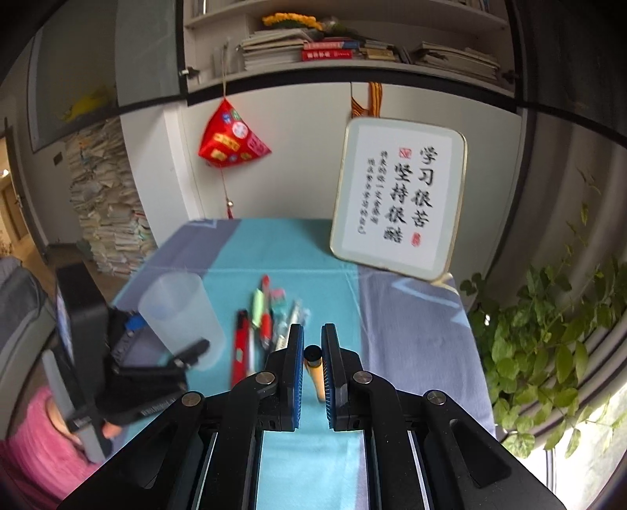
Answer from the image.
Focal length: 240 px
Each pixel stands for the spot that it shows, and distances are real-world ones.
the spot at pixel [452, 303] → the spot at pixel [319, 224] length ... 301 mm.
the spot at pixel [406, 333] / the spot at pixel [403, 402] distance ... 224 mm.
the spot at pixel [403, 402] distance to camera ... 70 mm.
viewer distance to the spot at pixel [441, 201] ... 306 mm.
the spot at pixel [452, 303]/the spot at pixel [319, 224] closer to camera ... The spot at pixel [452, 303].
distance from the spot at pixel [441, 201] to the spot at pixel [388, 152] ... 107 mm.
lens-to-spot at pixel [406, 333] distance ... 273 mm.
